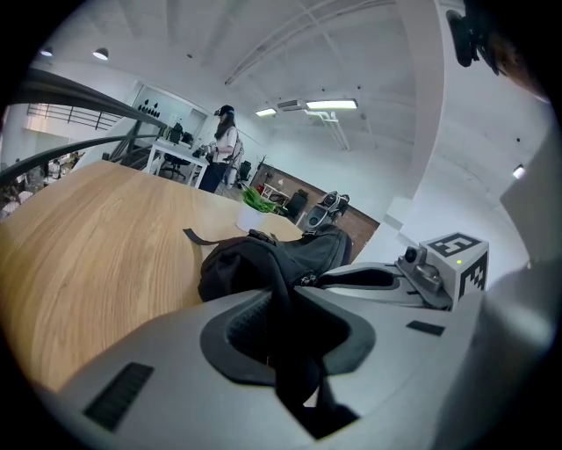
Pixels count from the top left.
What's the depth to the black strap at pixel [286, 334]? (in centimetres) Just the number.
10
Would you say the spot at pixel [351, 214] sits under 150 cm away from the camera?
No
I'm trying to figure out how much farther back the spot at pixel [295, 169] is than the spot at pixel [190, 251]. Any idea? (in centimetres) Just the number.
389
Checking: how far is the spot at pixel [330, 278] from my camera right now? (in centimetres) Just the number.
14
